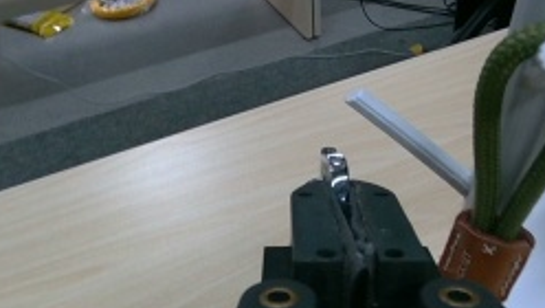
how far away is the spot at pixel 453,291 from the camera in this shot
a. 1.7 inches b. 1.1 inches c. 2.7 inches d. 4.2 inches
c
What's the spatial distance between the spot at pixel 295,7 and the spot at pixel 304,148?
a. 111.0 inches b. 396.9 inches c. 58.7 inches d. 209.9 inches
c
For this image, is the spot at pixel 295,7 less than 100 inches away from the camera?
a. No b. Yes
b
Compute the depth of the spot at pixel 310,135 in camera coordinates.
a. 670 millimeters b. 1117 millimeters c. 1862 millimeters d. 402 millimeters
d
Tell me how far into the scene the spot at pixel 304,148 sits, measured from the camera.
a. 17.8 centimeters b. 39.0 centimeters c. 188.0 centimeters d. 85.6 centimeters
b
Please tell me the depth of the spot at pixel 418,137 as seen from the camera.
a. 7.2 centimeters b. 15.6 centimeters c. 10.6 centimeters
b
